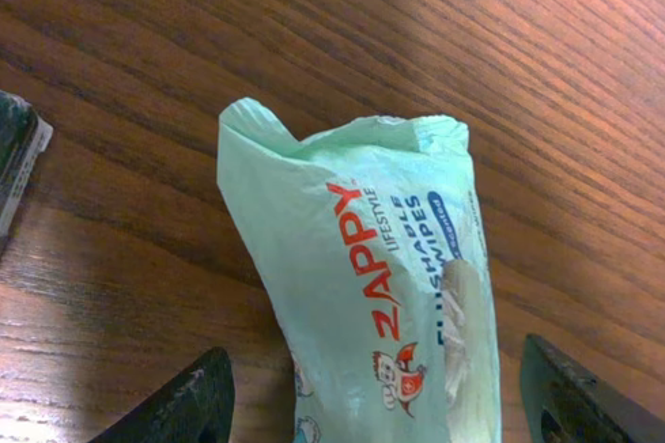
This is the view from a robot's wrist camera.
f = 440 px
fingertip offset to the green packet located at (x=354, y=203): left by 0 centimetres, up by 4 centimetres, back by 0 centimetres
